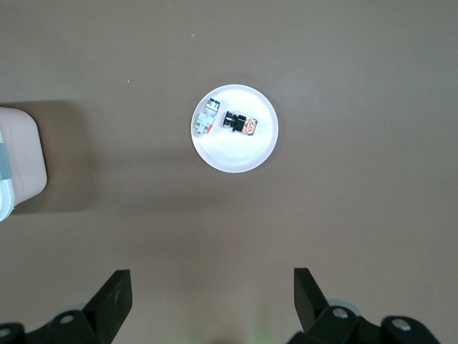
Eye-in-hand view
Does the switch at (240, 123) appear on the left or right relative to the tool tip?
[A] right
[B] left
[A] right
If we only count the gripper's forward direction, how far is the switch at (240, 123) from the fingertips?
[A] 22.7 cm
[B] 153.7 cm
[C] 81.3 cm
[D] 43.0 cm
[D] 43.0 cm
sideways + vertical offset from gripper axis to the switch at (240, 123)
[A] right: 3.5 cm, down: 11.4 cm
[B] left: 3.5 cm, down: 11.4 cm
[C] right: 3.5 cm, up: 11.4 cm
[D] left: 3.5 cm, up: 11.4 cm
[C] right: 3.5 cm, up: 11.4 cm
